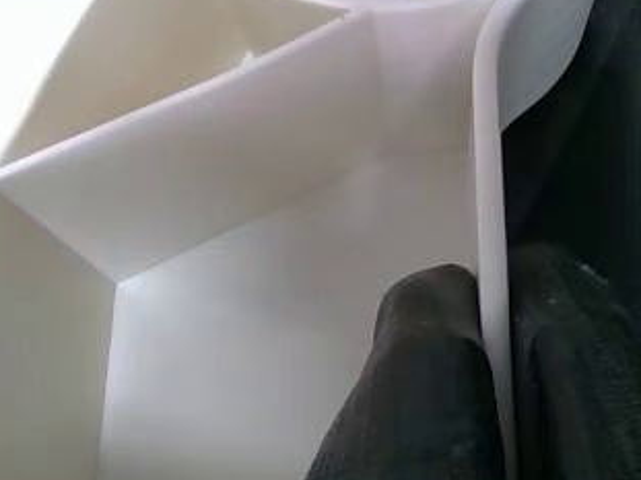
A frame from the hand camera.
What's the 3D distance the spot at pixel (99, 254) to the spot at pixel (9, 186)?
~2.3 cm
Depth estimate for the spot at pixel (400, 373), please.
6.7 cm.
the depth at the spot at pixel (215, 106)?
Somewhere near 12.3 cm.
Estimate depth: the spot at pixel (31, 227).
Close to 13.4 cm.
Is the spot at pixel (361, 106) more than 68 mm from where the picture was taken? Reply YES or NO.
YES
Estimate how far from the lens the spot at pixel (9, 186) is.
Somewhere near 12.6 cm.
